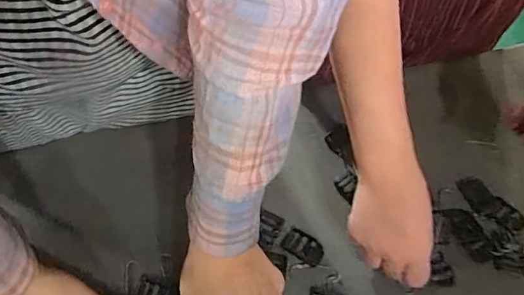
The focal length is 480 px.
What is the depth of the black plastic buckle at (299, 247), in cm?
47.3
